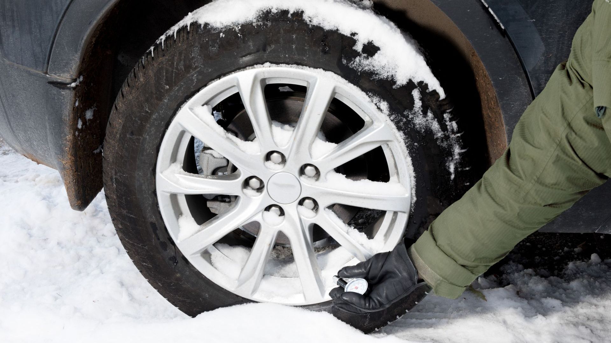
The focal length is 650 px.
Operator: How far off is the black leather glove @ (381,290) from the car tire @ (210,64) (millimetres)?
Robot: 501 millimeters
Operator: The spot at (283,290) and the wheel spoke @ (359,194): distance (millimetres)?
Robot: 272 millimeters
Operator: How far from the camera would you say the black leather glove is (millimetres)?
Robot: 1166 millimeters
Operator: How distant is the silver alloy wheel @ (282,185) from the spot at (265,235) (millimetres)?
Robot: 115 millimeters
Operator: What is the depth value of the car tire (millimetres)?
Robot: 1110 millimeters
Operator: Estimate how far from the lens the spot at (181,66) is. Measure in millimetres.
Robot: 1119 millimeters
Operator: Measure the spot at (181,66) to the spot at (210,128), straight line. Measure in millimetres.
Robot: 121 millimeters
